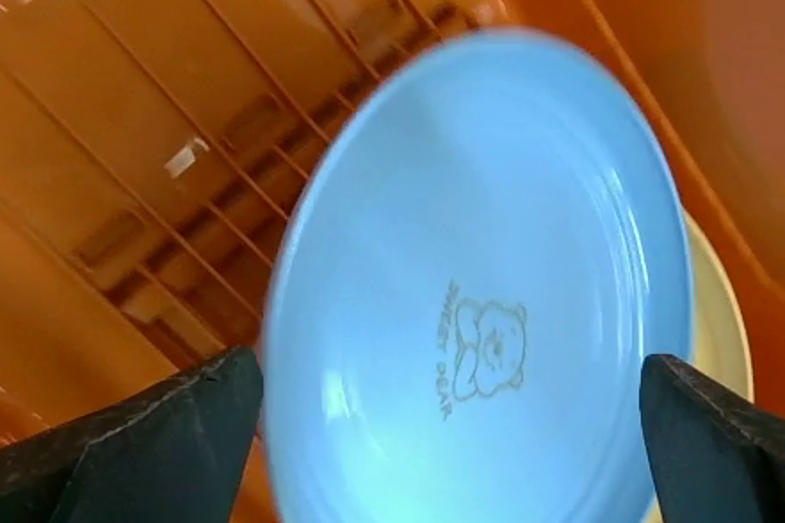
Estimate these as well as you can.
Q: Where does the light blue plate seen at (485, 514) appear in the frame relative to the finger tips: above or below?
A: below
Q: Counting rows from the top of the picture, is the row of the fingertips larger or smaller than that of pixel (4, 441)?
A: smaller
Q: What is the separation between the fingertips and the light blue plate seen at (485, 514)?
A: 3.7in
